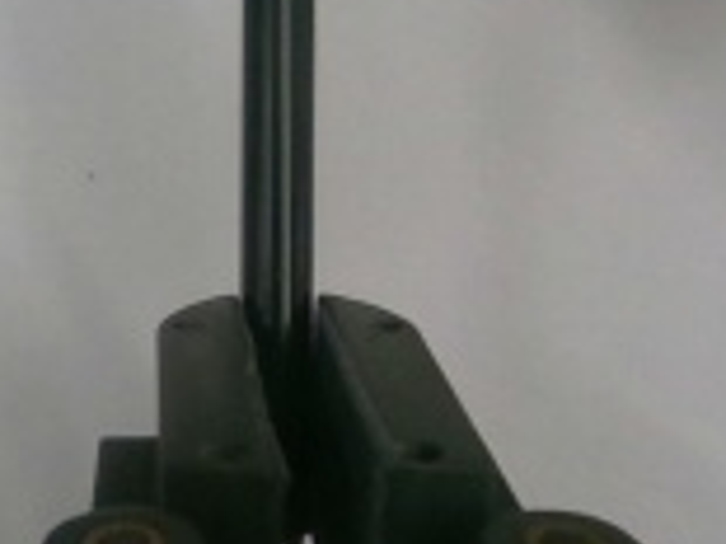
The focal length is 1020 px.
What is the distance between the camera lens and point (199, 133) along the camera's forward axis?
16.9cm

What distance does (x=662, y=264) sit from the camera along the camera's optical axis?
17.9cm

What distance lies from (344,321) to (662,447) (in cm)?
9.5

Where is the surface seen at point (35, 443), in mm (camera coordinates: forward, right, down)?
(154, -52, 27)

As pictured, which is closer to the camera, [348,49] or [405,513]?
[405,513]

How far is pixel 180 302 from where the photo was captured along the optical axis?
163mm

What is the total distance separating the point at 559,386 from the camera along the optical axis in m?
0.172

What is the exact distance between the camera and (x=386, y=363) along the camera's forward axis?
8.9 cm

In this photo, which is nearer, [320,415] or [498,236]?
[320,415]

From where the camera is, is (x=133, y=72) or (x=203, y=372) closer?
(x=203, y=372)

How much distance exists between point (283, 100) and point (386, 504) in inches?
1.46

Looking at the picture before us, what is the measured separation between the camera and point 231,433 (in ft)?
0.253

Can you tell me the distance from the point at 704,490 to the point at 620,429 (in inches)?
0.65

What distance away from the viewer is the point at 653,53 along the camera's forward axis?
18.7 centimetres

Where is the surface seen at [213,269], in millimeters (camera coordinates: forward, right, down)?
(165, -25, 0)

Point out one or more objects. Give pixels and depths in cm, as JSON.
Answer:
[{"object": "pen", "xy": [274, 39], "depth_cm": 9.1}]

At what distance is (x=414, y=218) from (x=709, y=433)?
2.31 inches

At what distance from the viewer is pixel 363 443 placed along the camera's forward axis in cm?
8.0
